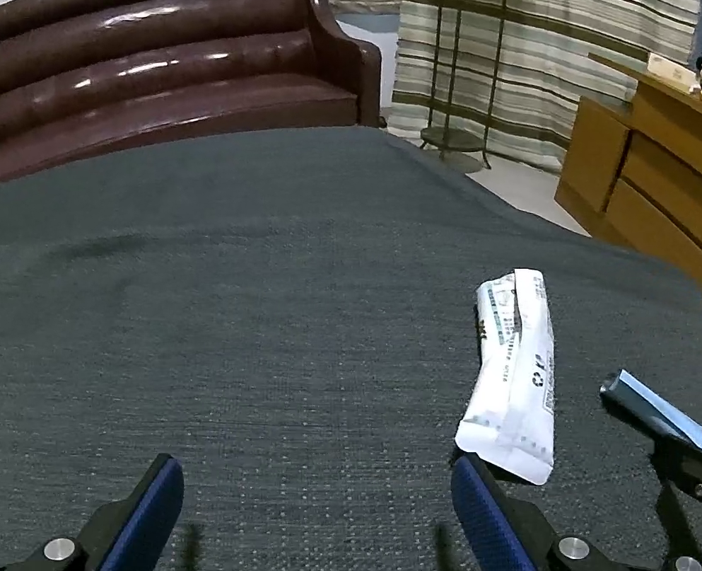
Q1. Does the brown sofa @ 149,69 lie farther from the camera than the surface at 565,454?
A1. Yes.

Q2. What's the camera depth reading for the surface at 186,418?
A2. 15.2 cm.

Q3. how far is it the white tube @ 513,380 to the blue tube @ 660,412
A3. 7.7 cm.

Q4. What distance separates the blue tube @ 660,412 from the camera?
A4. 15.0 cm.

Q5. the depth at the white tube @ 513,380?
A5. 15.4 cm.

